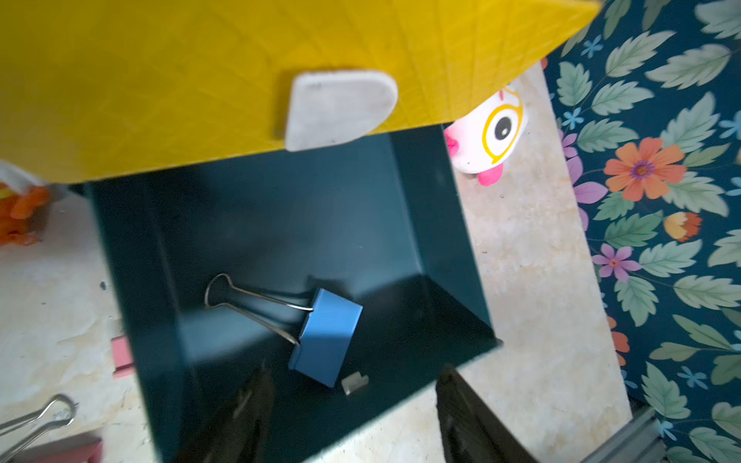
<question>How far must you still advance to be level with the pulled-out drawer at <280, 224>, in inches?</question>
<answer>Approx. 3.9 in.</answer>
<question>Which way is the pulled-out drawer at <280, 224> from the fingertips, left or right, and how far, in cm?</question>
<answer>5.4 cm to the left.</answer>
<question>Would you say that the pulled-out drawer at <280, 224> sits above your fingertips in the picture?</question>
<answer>Yes.</answer>
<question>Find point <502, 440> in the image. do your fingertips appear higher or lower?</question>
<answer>Higher.</answer>
